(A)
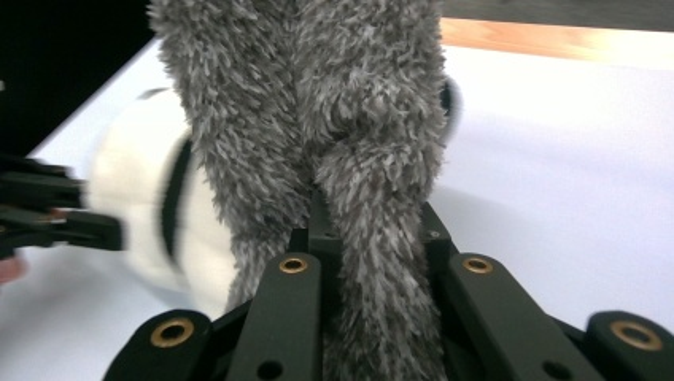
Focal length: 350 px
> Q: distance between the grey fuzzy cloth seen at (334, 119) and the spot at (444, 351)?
About 2.3 inches.
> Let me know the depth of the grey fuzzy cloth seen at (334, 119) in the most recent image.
About 3.4 inches.
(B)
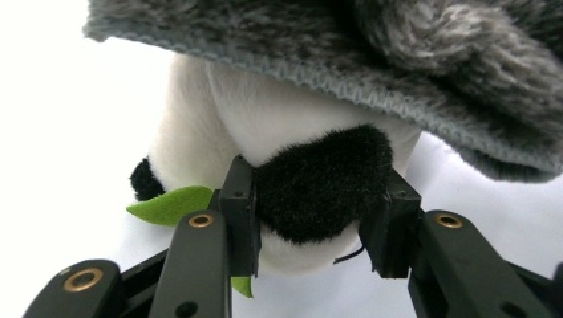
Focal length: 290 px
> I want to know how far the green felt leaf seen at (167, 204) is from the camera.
About 5.0 inches.
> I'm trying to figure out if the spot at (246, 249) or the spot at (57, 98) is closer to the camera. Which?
The spot at (246, 249).
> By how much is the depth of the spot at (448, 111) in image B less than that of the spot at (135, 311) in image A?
7.5 inches.
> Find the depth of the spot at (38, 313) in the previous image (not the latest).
About 11.7 inches.
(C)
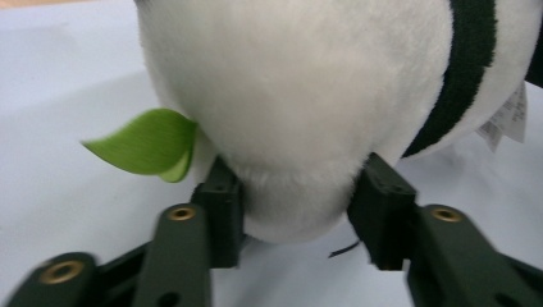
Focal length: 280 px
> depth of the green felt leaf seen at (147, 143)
About 3.3 inches.
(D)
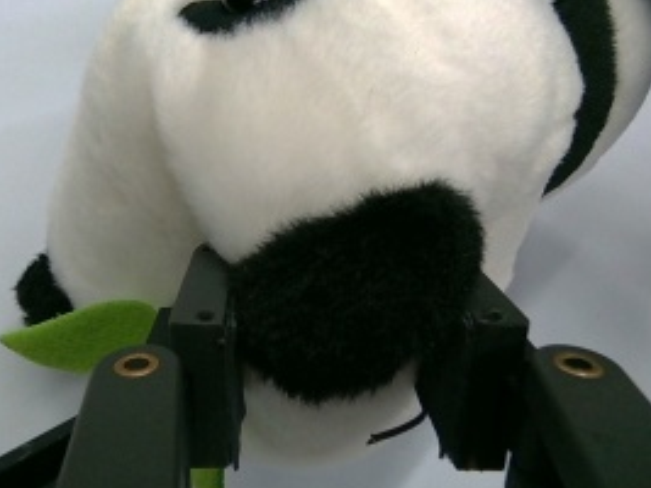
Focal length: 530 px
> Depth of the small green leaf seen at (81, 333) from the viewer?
About 4.9 inches.
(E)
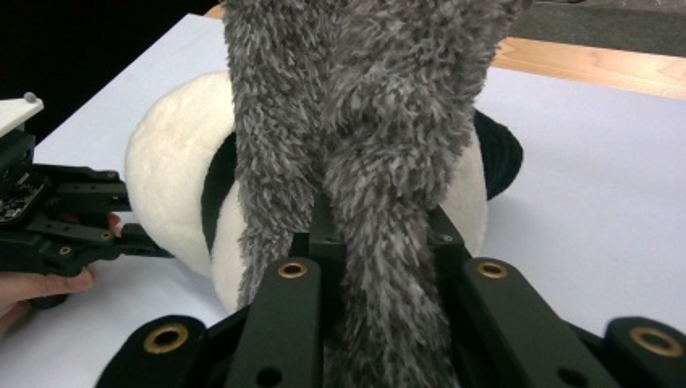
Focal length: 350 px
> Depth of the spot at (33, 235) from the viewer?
About 8.2 inches.
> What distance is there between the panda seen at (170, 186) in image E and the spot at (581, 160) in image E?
About 10.2 inches.
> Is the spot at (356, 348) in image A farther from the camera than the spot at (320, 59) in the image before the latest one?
Nope.
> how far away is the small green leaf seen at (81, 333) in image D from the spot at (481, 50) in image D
About 4.3 inches.
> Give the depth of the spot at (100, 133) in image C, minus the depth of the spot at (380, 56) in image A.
3.1 inches.
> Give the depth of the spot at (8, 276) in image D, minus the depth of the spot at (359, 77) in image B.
3.2 inches.
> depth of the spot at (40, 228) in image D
About 6.9 inches.
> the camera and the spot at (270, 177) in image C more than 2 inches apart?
Yep.
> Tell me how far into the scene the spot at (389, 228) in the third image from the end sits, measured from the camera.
About 2.9 inches.
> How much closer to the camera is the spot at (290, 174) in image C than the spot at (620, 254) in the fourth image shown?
7.9 inches.
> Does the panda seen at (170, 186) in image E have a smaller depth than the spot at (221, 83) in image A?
Nope.
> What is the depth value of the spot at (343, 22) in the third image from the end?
About 2.7 inches.
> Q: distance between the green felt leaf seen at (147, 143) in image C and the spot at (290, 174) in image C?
About 1.7 inches.
